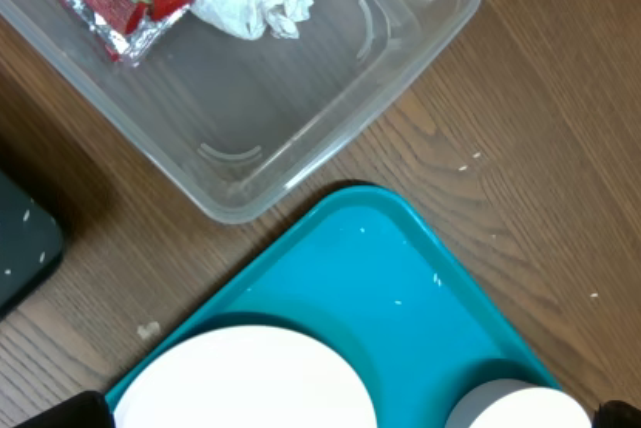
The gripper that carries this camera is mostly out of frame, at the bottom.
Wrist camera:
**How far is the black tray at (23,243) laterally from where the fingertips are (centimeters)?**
It's 19.8cm left.

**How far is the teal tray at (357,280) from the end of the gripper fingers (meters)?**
The gap is 0.270m.

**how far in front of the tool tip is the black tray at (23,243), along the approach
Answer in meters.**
I'd say 0.197m.

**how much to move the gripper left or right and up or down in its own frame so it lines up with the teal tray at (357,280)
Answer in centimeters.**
You'd move 0.2cm right and 11.2cm down.

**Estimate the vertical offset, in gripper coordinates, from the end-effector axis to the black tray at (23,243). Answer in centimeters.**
It's 5.9cm down in the gripper's frame.

